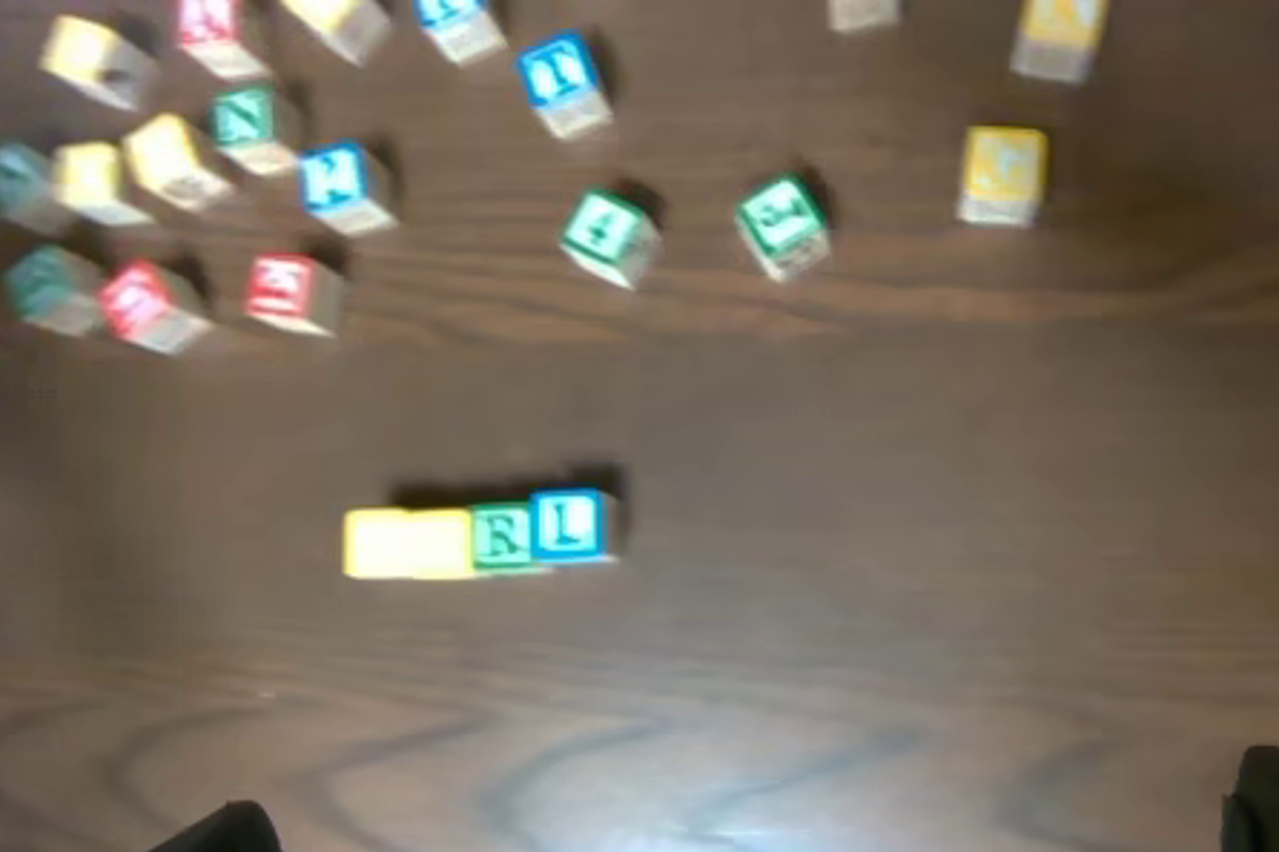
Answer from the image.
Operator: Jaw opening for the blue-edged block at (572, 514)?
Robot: about 1.4 inches
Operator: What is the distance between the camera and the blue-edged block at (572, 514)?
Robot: about 16.2 inches
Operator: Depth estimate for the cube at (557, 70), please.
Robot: about 17.0 inches
